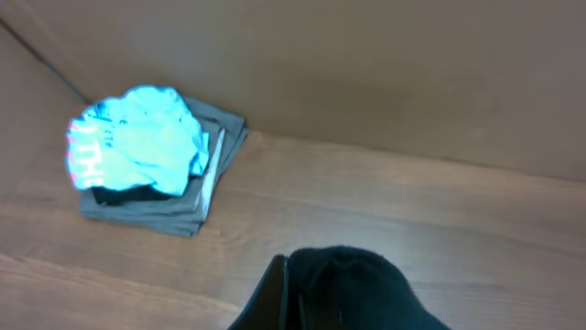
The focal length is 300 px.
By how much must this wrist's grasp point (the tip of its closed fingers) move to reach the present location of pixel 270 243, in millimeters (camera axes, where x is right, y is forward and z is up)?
(-45, 479, -115)

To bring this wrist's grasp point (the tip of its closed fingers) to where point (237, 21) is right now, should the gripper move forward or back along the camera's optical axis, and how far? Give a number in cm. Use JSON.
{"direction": "forward", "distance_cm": 35.7}

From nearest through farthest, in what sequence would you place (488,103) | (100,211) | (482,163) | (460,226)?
1. (488,103)
2. (100,211)
3. (460,226)
4. (482,163)

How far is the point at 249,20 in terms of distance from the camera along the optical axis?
1.468 feet

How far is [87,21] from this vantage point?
1.652 feet

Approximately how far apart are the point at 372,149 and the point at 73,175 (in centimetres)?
59.2

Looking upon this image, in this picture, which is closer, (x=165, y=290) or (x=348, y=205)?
(x=165, y=290)

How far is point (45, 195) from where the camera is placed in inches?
24.36

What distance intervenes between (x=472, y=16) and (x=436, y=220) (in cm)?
37.8

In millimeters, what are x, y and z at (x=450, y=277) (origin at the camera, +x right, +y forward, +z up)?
(288, 545, -205)

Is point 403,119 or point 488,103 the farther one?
point 403,119

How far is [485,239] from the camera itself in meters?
0.581

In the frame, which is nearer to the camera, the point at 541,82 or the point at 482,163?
the point at 541,82

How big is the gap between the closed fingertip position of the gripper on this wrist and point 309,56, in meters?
0.446

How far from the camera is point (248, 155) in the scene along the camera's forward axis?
0.676m

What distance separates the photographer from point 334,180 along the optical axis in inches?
25.45

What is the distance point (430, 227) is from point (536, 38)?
35.8 centimetres

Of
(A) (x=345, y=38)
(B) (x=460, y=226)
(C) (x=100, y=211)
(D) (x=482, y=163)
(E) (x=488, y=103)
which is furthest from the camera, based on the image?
(D) (x=482, y=163)

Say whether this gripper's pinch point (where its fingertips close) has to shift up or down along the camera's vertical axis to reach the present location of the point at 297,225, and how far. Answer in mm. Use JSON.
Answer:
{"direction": "down", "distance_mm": 84}

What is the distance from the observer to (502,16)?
377 millimetres

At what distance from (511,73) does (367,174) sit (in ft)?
1.019

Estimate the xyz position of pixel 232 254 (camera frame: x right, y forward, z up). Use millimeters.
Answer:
(-117, 562, -167)

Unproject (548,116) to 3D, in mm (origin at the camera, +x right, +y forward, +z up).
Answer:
(440, 510, 85)

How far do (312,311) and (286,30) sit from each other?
18.01 inches

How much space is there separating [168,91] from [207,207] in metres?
0.238

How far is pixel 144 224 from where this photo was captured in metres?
0.569

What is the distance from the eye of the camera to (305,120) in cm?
63.7
